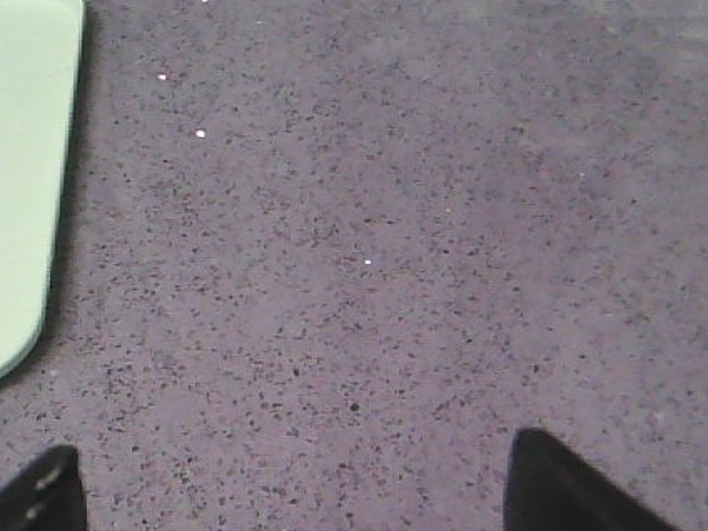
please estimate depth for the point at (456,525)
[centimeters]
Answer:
28.7 centimetres
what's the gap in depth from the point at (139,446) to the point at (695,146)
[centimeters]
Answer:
11.2 centimetres
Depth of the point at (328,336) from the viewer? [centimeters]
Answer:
33.1 centimetres
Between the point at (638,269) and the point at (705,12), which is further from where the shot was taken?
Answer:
The point at (705,12)
